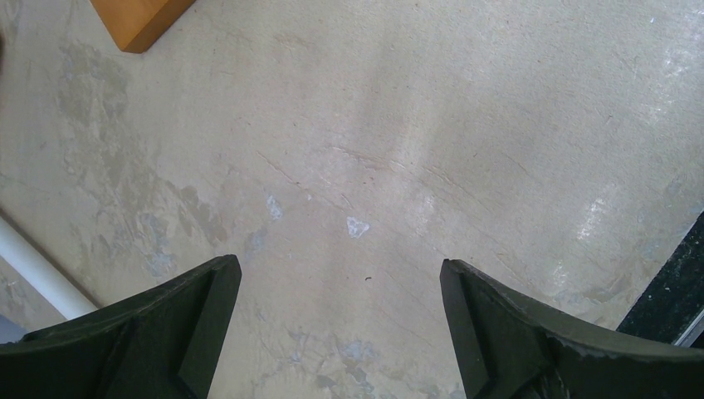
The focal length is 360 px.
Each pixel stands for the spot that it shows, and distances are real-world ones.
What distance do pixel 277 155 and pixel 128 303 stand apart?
0.186 meters

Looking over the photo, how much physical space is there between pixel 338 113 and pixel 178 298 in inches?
6.77

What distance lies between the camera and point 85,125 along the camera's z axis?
32.6 centimetres

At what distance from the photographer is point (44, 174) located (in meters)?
0.365

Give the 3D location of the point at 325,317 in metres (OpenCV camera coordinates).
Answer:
(-0.027, 0.095, 0.295)

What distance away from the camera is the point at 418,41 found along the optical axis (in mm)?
212

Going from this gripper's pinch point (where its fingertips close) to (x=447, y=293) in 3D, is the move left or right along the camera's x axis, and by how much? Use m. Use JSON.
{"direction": "right", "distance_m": 0.043}

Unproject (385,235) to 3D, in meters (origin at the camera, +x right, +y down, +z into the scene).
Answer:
(0.020, 0.024, 0.256)

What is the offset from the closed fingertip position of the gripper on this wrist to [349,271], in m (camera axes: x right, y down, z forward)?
(0.001, 0.029, 0.126)

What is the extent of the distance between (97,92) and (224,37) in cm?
14.5

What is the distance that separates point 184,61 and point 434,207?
0.712 feet

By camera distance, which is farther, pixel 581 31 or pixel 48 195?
pixel 48 195

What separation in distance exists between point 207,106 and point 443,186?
0.189 m

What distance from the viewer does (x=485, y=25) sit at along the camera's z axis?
7.81 inches

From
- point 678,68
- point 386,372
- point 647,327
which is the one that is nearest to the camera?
point 678,68

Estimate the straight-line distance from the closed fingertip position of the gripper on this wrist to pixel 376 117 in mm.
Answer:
119

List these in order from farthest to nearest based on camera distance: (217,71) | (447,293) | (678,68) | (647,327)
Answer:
1. (217,71)
2. (647,327)
3. (678,68)
4. (447,293)

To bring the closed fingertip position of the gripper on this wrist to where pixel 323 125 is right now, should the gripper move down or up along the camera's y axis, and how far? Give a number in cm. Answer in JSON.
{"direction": "up", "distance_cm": 7.7}

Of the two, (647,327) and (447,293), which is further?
(647,327)

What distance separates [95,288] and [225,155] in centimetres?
25.3

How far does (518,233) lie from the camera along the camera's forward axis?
0.224 meters

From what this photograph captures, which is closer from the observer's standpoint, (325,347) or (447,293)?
(447,293)

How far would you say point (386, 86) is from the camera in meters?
0.226

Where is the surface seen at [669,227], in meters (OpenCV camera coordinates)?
(0.174, 0.014, 0.196)

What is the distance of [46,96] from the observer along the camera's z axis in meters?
0.332

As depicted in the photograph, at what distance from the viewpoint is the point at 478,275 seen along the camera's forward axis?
11.6 centimetres

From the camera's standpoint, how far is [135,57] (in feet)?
0.935
